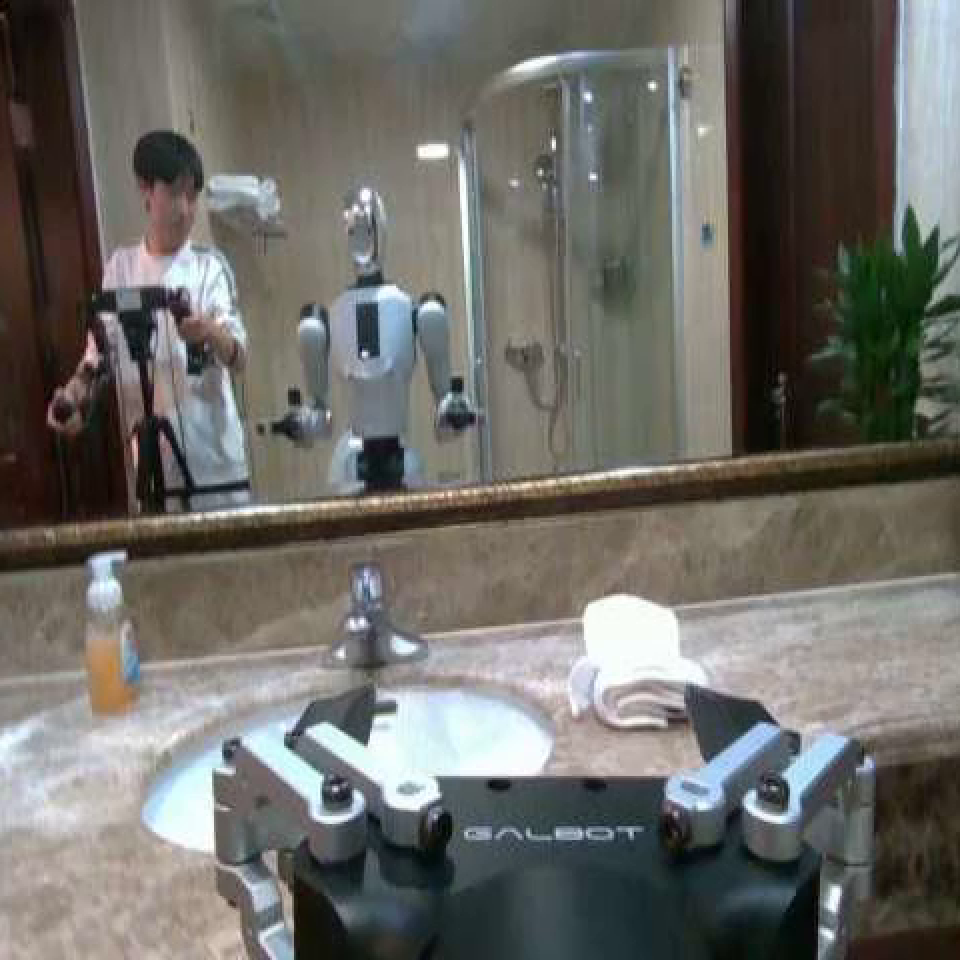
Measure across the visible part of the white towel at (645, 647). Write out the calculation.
Physical size ≈ 15.2 cm
Edge pixels: (627, 727), (655, 604)
Size in the image = √((655 - 627)² + (727 - 604)²) = 126 px
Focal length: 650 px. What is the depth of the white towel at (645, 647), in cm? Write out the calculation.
Depth = focal length × physical size / size in the image = 650 × 15.2 / 126 = 78.4 cm
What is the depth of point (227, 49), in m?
2.945
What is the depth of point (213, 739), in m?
0.841
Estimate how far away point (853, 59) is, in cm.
170.6
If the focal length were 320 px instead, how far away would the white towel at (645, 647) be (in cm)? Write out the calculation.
Depth = focal length × physical size / size in the image = 320 × 15.2 / 126 = 38.6 cm
